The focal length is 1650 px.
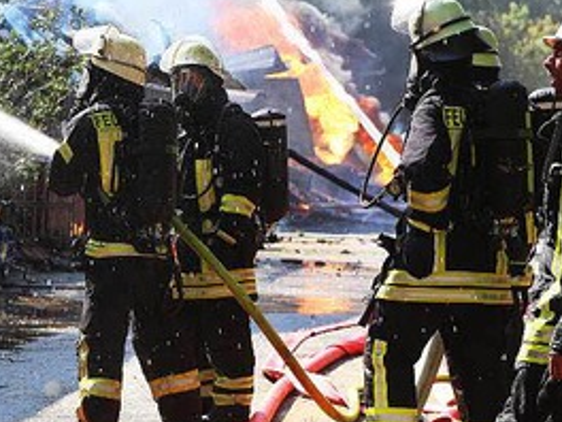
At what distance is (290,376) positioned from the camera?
911 cm

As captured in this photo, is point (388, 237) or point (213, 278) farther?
point (213, 278)

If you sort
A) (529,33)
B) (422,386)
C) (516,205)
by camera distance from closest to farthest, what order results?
(516,205), (422,386), (529,33)

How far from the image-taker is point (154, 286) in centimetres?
746

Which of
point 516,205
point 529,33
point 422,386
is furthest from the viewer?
point 529,33

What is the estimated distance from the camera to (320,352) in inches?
423

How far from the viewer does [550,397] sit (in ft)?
15.4

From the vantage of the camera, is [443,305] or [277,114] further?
[277,114]

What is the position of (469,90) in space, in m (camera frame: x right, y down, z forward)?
(0.71, -0.45, 6.26)

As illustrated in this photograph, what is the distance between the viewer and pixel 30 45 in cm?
1487

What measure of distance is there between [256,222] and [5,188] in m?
7.54

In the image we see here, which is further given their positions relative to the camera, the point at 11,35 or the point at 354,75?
the point at 354,75

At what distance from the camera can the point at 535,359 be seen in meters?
4.80

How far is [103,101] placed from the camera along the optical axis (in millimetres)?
7443

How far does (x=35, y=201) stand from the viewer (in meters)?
18.8

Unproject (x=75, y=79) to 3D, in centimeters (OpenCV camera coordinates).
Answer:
(-191, -122, 1523)

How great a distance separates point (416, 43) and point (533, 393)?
1.96m

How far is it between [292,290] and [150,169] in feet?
33.3

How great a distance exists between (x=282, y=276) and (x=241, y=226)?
476 inches

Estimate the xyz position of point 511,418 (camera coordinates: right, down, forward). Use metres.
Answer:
(0.67, 0.60, 4.78)

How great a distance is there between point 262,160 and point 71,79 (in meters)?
7.16

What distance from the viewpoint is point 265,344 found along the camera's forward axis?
11.6m

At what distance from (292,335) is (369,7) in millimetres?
46489
